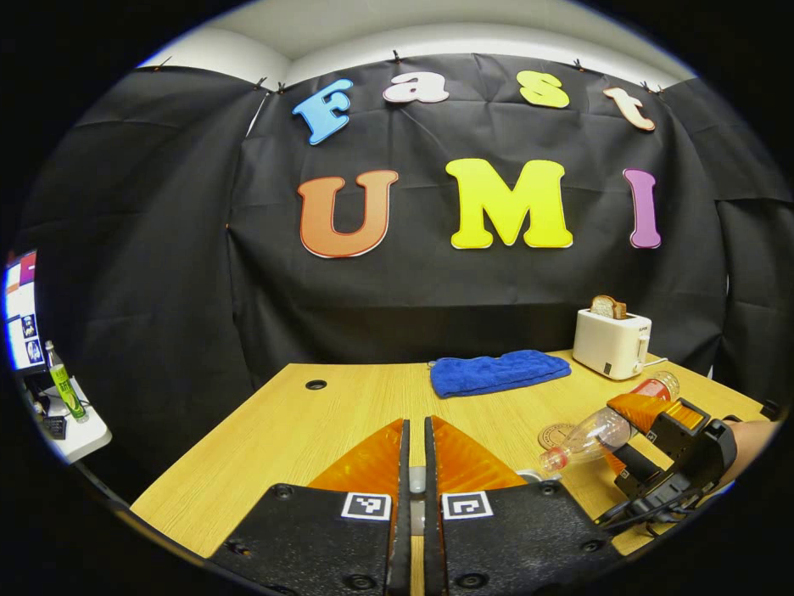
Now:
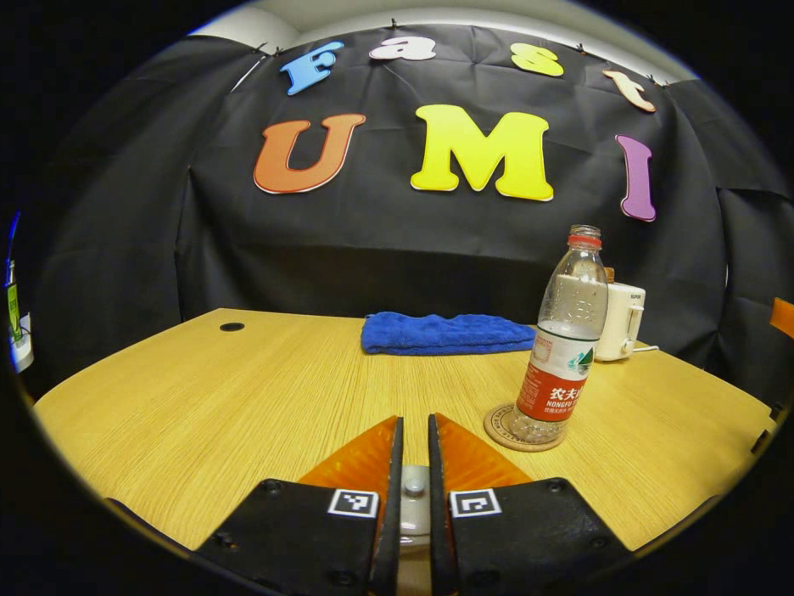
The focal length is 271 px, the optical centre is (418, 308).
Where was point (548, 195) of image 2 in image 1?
[568, 242]
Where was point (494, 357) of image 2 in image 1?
[536, 387]
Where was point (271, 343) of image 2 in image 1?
[361, 398]
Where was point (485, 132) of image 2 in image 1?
[510, 186]
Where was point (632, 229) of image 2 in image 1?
[641, 257]
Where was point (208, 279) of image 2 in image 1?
[268, 337]
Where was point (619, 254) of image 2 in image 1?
[632, 279]
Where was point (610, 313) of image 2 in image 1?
[623, 343]
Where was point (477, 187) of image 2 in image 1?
[508, 242]
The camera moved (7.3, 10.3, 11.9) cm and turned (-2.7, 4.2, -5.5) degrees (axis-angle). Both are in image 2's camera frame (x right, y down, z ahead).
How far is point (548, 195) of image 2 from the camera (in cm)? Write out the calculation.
Same point in image 1: (568, 242)
Lens distortion: too large to triangulate
Depth: about 53.4 cm
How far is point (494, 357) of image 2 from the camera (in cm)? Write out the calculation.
Same point in image 1: (536, 387)
Lens distortion: too large to triangulate
Depth: about 43.1 cm
